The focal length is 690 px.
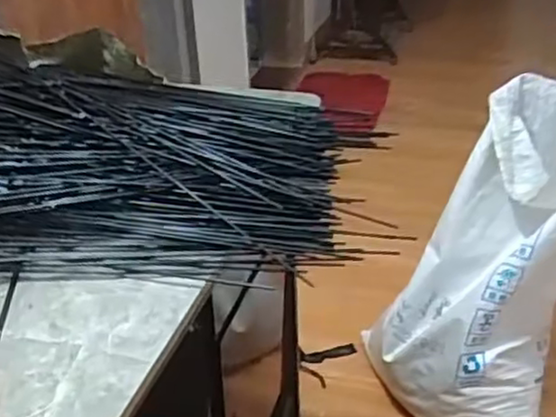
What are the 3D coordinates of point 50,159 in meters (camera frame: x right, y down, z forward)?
(-0.233, -0.050, 0.706)

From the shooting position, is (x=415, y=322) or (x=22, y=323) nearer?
(x=22, y=323)

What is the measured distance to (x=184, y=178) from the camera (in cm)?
68.9

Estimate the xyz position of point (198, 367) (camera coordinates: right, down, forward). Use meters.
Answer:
(-0.096, 0.193, 0.831)

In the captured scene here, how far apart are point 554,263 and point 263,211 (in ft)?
2.853

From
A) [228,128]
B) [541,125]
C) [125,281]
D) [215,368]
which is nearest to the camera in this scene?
[125,281]

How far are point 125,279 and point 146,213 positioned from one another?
0.280 ft

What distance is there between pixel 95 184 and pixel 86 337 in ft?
0.640

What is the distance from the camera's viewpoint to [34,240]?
0.648 metres

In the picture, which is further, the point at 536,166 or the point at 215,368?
the point at 536,166

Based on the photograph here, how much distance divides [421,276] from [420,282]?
1.1 cm

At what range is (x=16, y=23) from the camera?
7.404 ft

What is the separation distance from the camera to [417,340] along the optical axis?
140.1 centimetres

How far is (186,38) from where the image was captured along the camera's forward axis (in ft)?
7.791

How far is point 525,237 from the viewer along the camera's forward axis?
1.325 metres

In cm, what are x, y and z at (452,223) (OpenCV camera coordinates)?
(35.5, 3.2, 141.1)

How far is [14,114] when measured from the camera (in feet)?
2.432

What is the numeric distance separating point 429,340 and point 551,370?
522mm

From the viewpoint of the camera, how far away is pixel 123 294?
23.17 inches

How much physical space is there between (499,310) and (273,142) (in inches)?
30.53

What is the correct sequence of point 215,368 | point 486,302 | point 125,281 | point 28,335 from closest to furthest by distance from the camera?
point 28,335, point 125,281, point 215,368, point 486,302

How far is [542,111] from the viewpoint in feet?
4.735

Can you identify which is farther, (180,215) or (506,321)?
(506,321)
